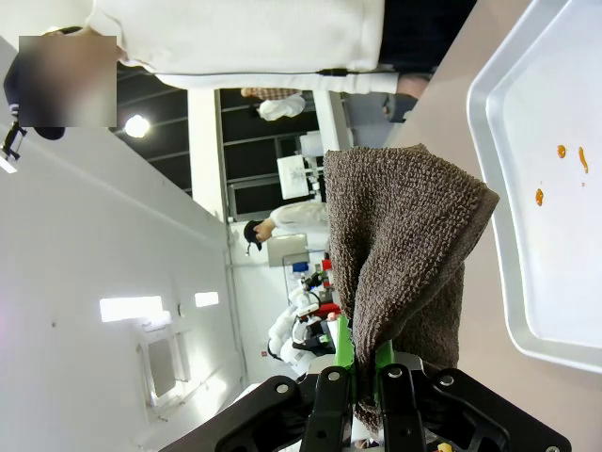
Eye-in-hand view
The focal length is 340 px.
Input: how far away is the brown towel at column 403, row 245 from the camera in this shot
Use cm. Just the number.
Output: 10
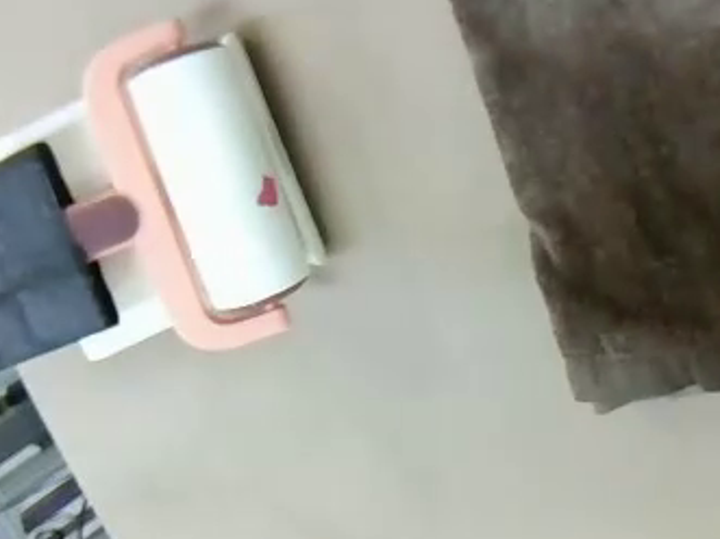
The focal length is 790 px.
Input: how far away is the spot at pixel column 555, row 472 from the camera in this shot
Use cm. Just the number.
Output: 32
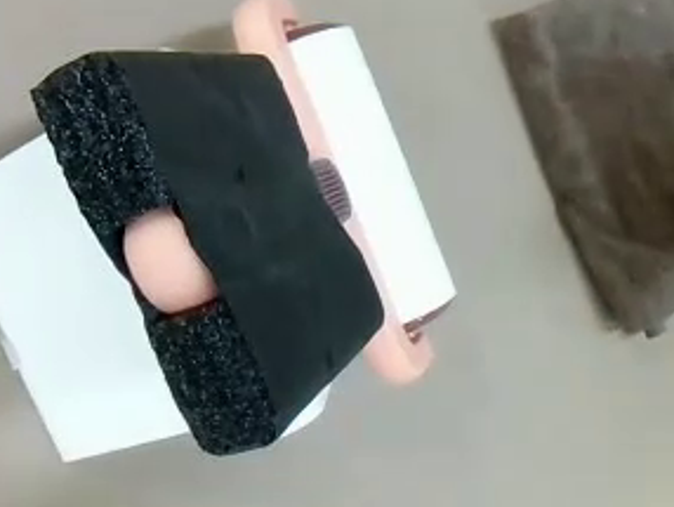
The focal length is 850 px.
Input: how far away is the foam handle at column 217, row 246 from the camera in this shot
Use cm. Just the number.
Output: 16
